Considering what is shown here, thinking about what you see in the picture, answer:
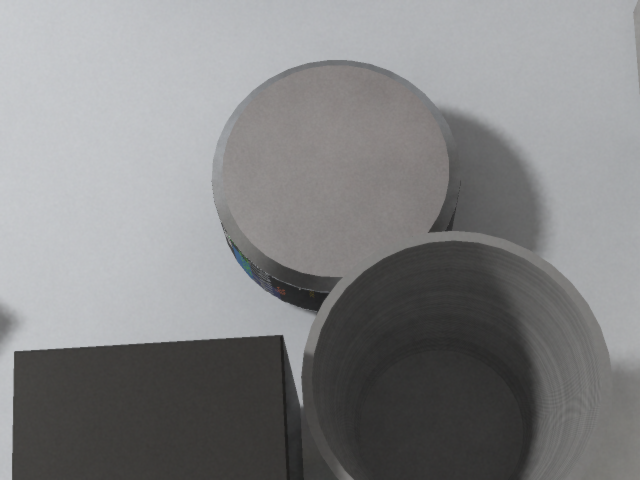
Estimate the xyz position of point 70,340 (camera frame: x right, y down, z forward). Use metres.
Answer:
(-0.088, 0.036, 0.475)

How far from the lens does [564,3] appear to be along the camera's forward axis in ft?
1.67

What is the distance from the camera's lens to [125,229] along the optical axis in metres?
0.49

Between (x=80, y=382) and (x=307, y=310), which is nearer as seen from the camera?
(x=80, y=382)

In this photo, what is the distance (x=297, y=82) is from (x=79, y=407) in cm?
15.2

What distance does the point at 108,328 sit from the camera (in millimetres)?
476

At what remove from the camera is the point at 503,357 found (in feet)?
1.47

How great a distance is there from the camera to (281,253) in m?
0.45

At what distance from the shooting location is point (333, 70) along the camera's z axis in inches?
18.34

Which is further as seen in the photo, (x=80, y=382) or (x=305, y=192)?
(x=305, y=192)

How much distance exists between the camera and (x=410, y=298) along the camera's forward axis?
42.3cm

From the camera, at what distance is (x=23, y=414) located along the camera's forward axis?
36.6 centimetres

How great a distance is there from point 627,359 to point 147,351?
7.17 inches

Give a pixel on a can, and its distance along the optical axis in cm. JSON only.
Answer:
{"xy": [330, 174], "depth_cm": 45.4}

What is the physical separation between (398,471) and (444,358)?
0.04m

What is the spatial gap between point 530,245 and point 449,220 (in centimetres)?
4.4

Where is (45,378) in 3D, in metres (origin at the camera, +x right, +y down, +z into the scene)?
(-0.075, 0.038, 0.369)

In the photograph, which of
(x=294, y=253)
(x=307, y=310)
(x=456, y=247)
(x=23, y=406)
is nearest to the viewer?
(x=23, y=406)
